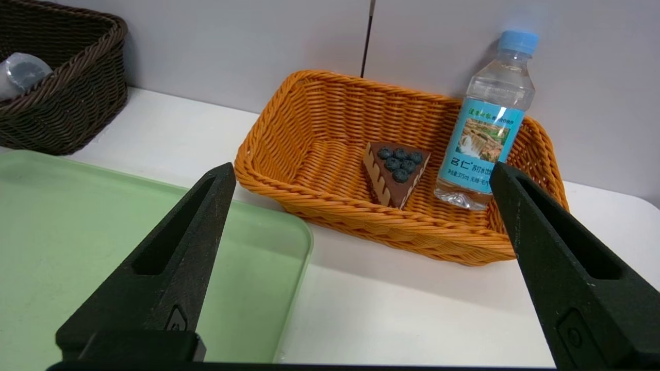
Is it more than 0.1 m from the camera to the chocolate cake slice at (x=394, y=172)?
Yes
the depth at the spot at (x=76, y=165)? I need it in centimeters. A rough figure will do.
Depth: 37 cm.
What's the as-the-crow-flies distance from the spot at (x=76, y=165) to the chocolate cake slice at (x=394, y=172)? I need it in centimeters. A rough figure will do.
Just about 35 cm.
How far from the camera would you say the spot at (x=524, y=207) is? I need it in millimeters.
105 mm from the camera.
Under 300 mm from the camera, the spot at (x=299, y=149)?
No
